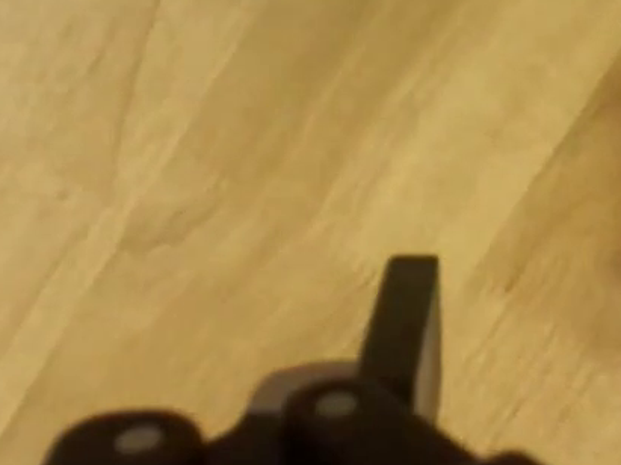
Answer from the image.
Pixel x=519, y=148 appears at a camera distance of 26.5 cm.
The distance from the camera to pixel x=611, y=341 is 27.6 cm.
The z-distance from the camera to pixel x=228, y=378 is 29.3 cm.
From the viewpoint of this photo, pixel x=564, y=390 is 28.1 cm away.
Measured from the camera, pixel x=552, y=249 is 27.1 cm away.
Between pixel x=324, y=157 and pixel x=611, y=341, the distance is 8.6 cm.
Measured from the camera, pixel x=408, y=67 is 26.3 cm away.
The distance from the camera to pixel x=324, y=157 is 27.2 cm.
